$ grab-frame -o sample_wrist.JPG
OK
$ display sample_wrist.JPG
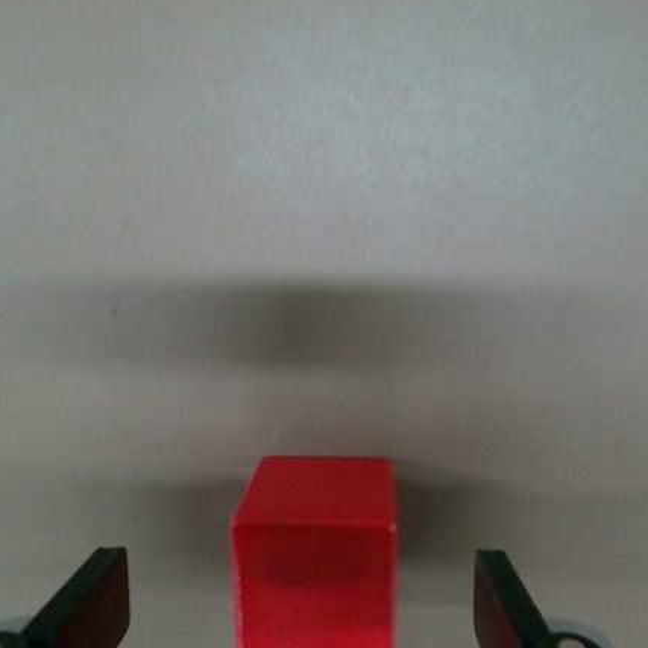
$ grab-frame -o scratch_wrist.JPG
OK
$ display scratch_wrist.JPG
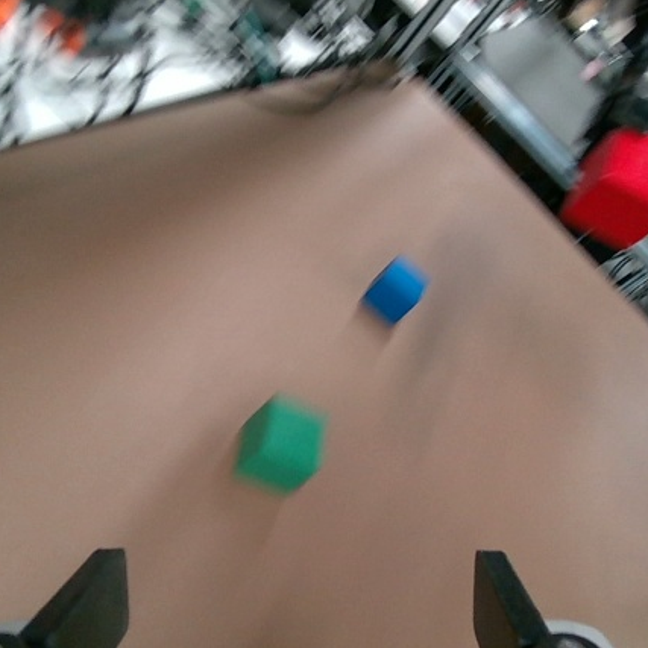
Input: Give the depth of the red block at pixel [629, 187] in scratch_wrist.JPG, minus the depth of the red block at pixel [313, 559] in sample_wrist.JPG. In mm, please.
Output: 138 millimeters.
